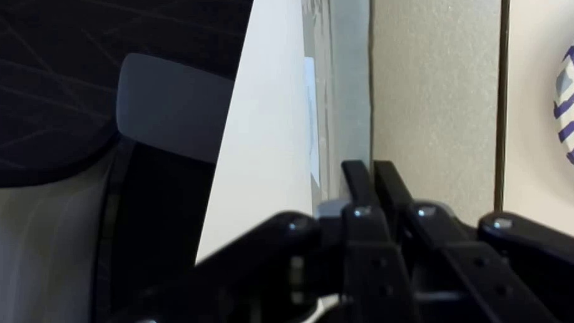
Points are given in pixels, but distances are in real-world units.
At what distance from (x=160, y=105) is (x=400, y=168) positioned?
1.149ft

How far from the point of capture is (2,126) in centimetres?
147.6

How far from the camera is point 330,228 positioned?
0.128 m

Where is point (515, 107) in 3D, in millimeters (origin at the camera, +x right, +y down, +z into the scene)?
(160, -38, 323)

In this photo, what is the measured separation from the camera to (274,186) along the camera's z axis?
1.260ft

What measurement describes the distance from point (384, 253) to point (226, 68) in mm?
1164

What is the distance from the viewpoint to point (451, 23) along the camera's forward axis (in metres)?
0.267

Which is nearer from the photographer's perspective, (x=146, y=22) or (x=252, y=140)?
(x=252, y=140)

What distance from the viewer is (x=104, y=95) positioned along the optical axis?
1.349 m

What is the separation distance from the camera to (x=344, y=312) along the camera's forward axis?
0.296 feet

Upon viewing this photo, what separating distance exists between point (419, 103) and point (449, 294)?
0.200 m

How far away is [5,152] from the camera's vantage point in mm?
1501

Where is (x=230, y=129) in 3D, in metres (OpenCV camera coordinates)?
(-0.048, -0.027, 0.385)

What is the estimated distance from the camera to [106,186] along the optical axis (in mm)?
808

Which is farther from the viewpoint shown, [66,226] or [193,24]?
[193,24]

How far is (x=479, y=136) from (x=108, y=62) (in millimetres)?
1246

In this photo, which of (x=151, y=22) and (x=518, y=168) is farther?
(x=151, y=22)

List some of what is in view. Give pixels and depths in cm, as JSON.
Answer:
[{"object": "pale insert", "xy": [438, 51], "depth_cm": 27.2}, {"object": "table", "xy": [260, 164], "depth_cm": 38.3}, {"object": "blue-and-white bowl", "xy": [569, 108], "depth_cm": 28.5}]
